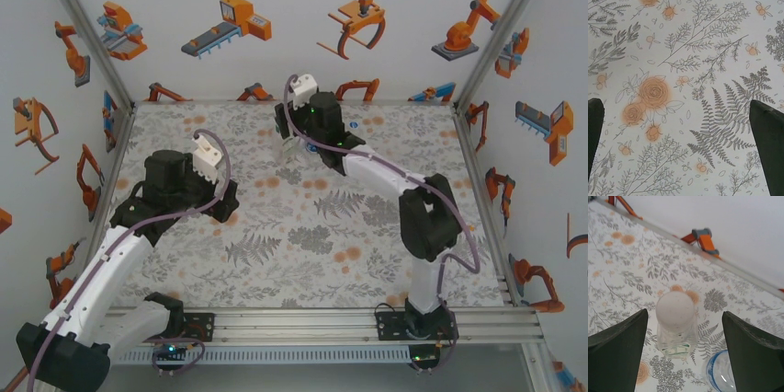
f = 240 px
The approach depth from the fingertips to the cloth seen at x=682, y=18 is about 20.8 cm.
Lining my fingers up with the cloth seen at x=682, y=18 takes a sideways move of 0.9 cm to the right.
